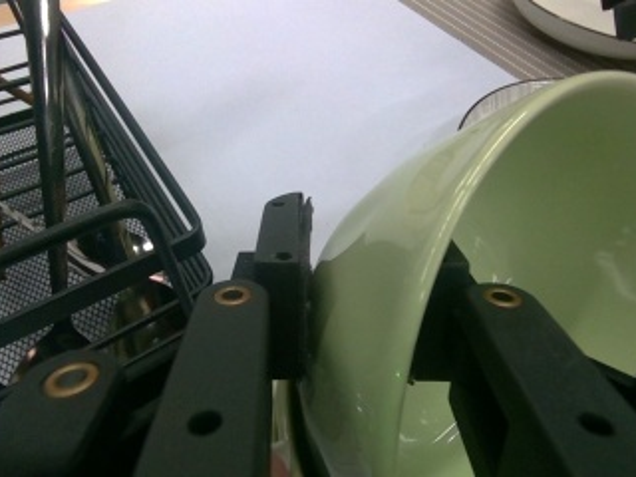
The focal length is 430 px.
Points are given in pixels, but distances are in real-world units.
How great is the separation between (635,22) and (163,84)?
320mm

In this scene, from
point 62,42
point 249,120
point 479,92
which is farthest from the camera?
point 479,92

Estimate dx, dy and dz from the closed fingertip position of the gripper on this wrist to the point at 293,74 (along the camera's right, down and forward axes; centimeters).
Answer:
(-2.8, -12.9, 22.2)

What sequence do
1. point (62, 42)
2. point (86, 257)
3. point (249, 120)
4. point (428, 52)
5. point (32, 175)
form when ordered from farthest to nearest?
1. point (428, 52)
2. point (249, 120)
3. point (32, 175)
4. point (86, 257)
5. point (62, 42)

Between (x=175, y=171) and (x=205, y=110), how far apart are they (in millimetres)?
61

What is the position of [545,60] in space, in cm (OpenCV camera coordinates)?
(19.4, -15.2, 36.6)

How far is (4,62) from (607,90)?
0.393 m

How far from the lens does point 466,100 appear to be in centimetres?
32.8

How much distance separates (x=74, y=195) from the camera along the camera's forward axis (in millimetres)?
247

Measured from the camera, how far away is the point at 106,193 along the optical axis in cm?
14.3

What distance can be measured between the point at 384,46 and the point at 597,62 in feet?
0.603

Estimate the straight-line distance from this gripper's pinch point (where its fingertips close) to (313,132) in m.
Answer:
0.200

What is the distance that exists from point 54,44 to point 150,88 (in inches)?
8.02

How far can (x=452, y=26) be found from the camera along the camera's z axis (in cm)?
38.9

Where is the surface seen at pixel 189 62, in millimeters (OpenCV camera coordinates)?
(-100, -137, 335)

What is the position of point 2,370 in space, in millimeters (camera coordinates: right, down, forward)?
(-137, 58, 186)

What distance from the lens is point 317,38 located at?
1.198 ft

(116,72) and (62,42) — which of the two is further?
(116,72)

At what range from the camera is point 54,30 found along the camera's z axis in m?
0.123

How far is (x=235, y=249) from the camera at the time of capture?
23.7 centimetres

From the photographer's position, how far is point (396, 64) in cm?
35.0

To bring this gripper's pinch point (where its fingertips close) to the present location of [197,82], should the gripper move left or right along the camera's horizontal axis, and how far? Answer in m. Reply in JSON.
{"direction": "left", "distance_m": 0.099}

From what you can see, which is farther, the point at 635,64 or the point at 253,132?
the point at 635,64

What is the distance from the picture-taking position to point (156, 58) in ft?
1.101

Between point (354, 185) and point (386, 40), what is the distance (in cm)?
17.4

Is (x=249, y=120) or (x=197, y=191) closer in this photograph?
(x=197, y=191)
